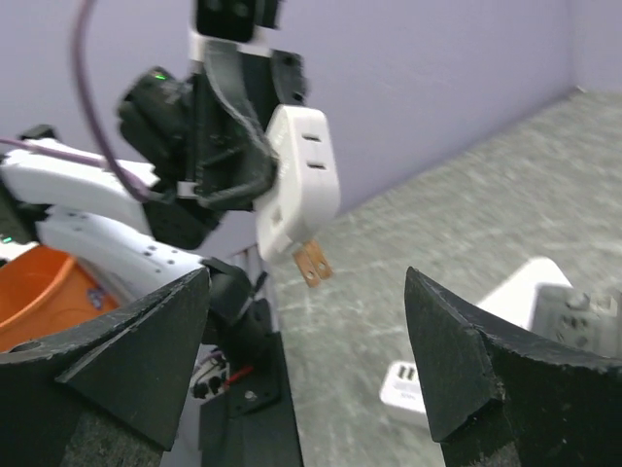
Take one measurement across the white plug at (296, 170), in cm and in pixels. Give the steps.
Real size: about 5.7 cm
Opposite edges: (296, 106), (296, 247)
Size in pixels = 247 - 106 = 141 px
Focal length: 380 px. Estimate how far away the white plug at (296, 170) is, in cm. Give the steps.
Distance from the camera = focal length * real size / size in pixels = 380 * 5.7 / 141 = 15.4 cm
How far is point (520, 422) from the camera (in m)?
0.062
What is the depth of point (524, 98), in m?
0.777
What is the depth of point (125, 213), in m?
0.376
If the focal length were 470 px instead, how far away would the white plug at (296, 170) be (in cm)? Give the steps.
Distance from the camera = focal length * real size / size in pixels = 470 * 5.7 / 141 = 19.0 cm
